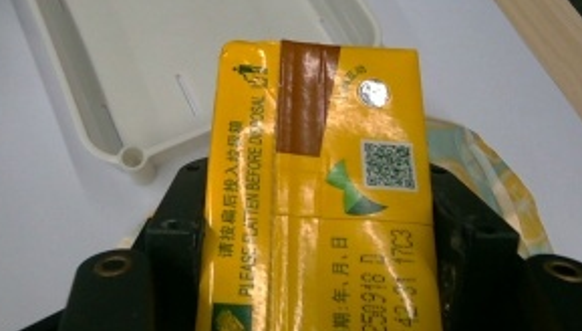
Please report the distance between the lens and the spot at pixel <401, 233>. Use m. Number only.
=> 0.08
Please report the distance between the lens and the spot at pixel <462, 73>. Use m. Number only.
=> 0.35
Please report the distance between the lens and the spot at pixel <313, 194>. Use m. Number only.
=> 0.08
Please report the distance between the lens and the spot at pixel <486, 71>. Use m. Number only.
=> 0.35
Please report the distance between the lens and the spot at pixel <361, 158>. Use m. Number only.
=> 0.08
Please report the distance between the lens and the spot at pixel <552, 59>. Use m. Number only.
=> 0.38
